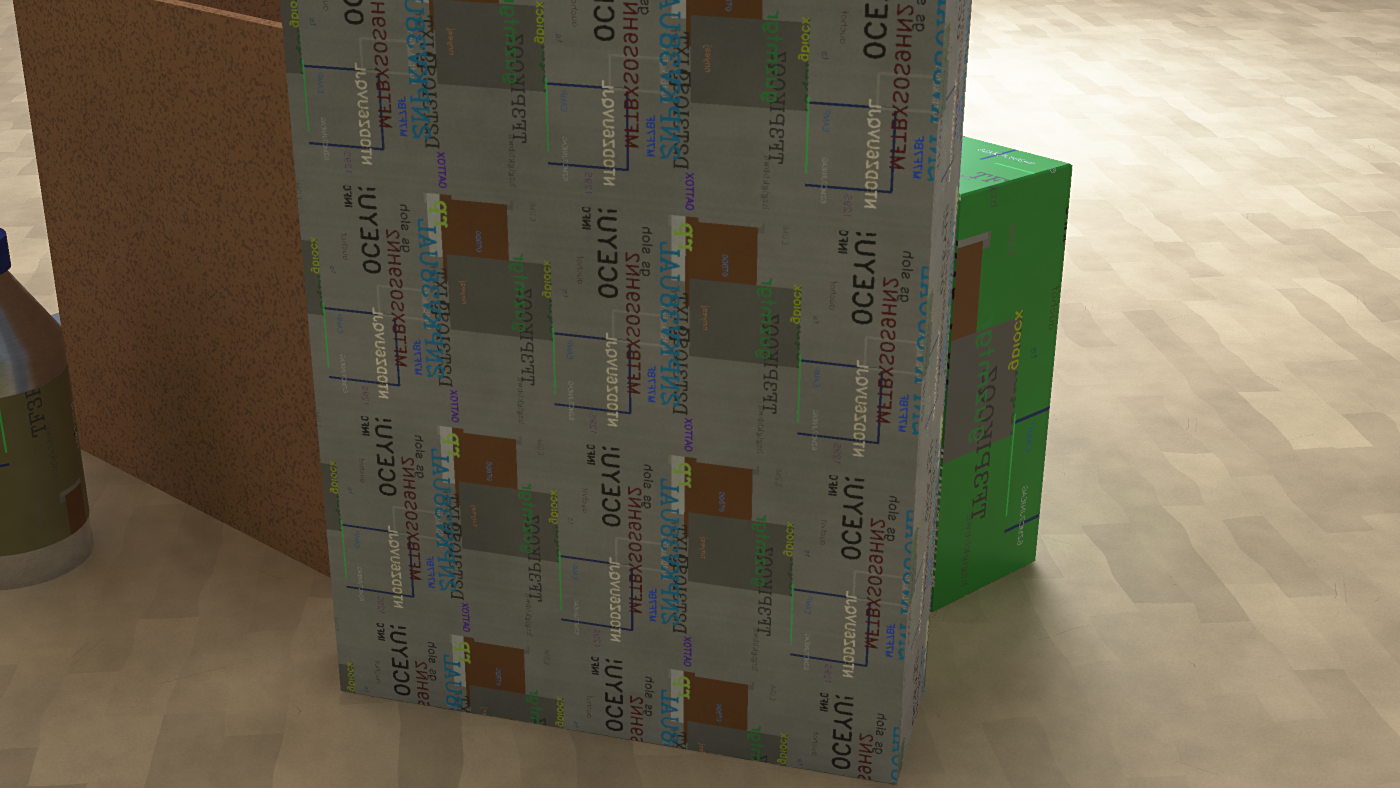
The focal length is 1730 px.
The surface at (1278, 663) or the surface at (530, 363), which one's closer?
the surface at (530, 363)
The surface at (1073, 294) is how far from the camera?
100.7 cm
From the camera, how far is the surface at (608, 481)?
55.4 cm
how far away is the surface at (732, 706) from the camera in this shot
57.4 cm
How much distance lies between the surface at (608, 481) and the surface at (1278, 663), point to point?
26.8 cm
Using depth, how far is the surface at (732, 706) from the surface at (530, 363)?
13.3 cm
